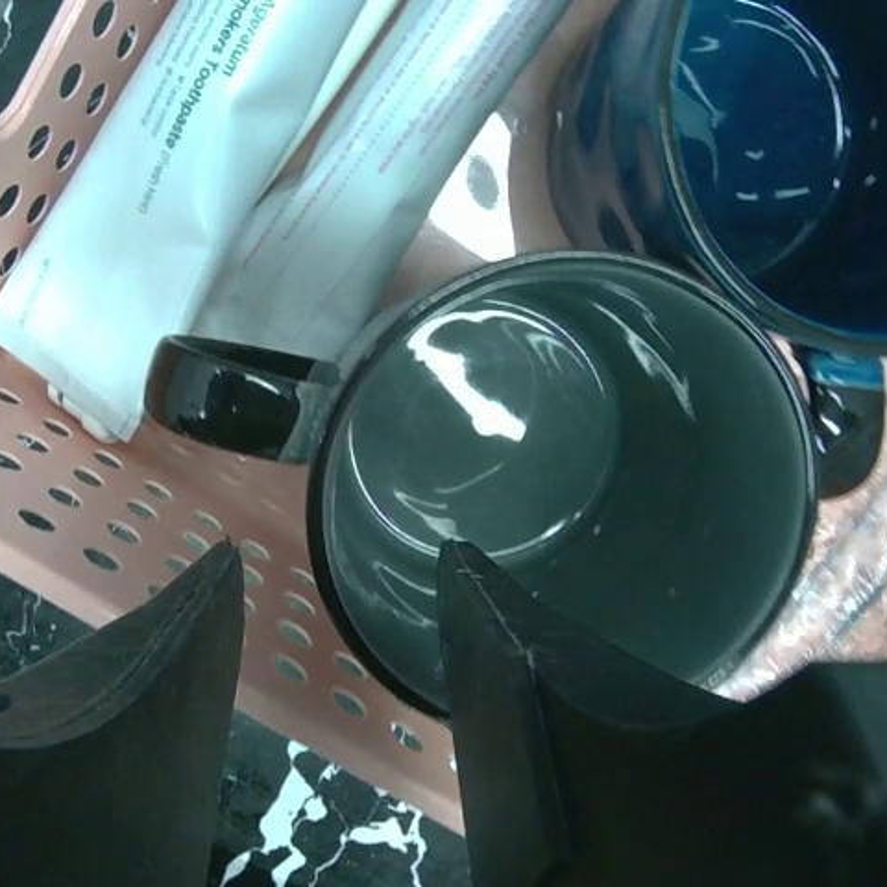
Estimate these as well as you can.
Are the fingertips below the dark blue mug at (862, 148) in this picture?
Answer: Yes.
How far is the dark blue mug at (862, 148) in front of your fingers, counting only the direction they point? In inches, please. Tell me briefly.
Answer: 3.8 in more.
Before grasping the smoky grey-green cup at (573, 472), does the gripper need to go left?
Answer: No
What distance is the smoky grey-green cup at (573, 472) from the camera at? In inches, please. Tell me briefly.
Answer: Depth: 6.7 in.
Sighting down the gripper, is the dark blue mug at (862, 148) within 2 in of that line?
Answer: No
